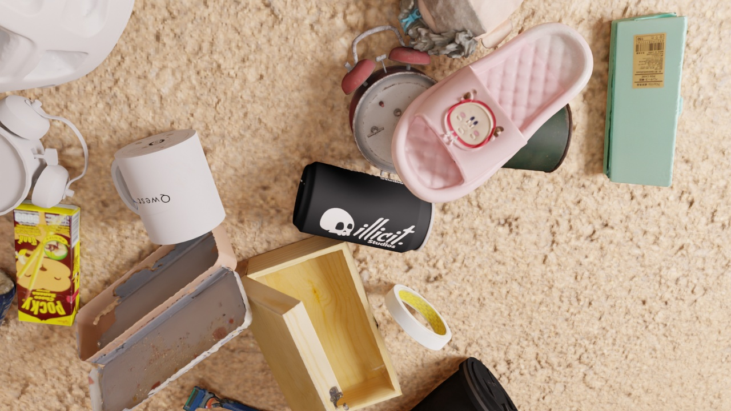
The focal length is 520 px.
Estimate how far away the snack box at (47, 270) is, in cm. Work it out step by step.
Opposite edges: (59, 203), (59, 324)
Physical size ~ 14.0 cm
Size in pixels = 324 - 203 = 121 px
Distance from the camera = focal length * physical size / size in pixels = 520 * 14.0 / 121 = 60.2 cm
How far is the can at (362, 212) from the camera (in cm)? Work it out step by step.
Opposite edges: (295, 195), (431, 226)
Physical size ~ 15.7 cm
Size in pixels = sqrt((431 - 295)**2 + (226 - 195)**2) = 139 px
Distance from the camera = focal length * physical size / size in pixels = 520 * 15.7 / 139 = 58.7 cm
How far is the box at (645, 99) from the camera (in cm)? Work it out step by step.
Opposite edges: (649, 15), (638, 184)
Physical size ~ 18.8 cm
Size in pixels = sqrt((649 - 638)**2 + (184 - 15)**2) = 169 px
Distance from the camera = focal length * physical size / size in pixels = 520 * 18.8 / 169 = 57.8 cm
